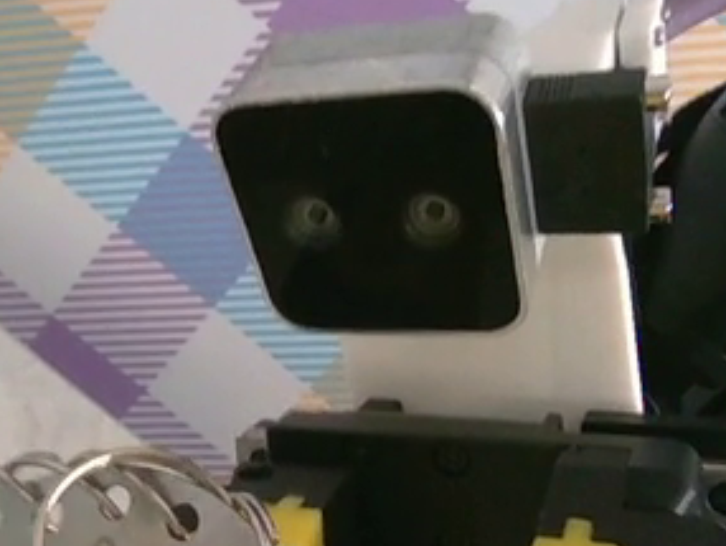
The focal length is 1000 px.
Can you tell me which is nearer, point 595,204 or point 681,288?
point 595,204

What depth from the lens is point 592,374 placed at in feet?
0.557

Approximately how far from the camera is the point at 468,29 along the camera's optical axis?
0.142 m

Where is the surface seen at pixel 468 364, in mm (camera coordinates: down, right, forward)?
(16, 19, 178)

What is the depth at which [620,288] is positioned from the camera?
159 millimetres

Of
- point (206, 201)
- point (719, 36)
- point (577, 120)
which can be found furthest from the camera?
point (206, 201)

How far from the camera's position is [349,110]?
0.138m

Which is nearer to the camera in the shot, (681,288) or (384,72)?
(384,72)

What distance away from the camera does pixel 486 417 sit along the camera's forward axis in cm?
17.0

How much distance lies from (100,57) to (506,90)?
572 mm

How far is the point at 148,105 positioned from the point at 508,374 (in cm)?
53.3

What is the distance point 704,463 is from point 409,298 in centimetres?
5.5

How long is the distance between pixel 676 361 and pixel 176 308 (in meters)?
0.531

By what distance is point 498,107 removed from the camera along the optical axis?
0.434 ft

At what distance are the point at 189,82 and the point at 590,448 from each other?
547 mm

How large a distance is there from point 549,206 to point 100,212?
0.589 meters

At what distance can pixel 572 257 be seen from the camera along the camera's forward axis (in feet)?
0.520

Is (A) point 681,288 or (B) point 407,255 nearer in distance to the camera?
(B) point 407,255

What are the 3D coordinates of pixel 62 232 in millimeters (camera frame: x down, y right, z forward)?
(-28, -213, 705)

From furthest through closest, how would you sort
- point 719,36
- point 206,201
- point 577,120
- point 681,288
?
point 206,201, point 719,36, point 681,288, point 577,120

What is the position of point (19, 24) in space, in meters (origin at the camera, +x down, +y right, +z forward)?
(-0.163, -0.226, 0.662)

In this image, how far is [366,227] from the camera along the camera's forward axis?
0.490 feet

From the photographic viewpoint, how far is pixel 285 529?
14.7 centimetres
